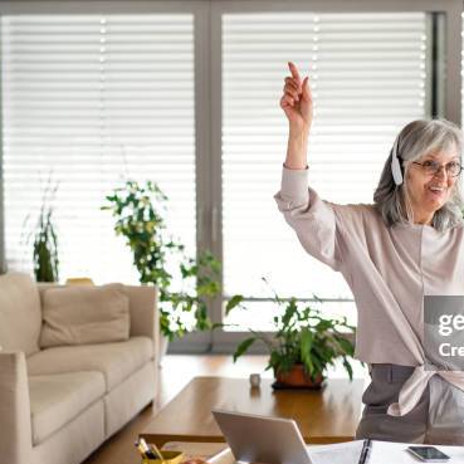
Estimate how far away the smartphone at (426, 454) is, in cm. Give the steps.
Edge pixels: (409, 453), (448, 455)
Real size parallel to the image plane: about 8.8 cm
Size in the image = sqrt((448 - 409)^2 + (455 - 453)^2) = 39 px
Focal length: about 1010 px
Depth = focal length * real size / size in the image = 1010 * 8.8 / 39 = 227.9 cm
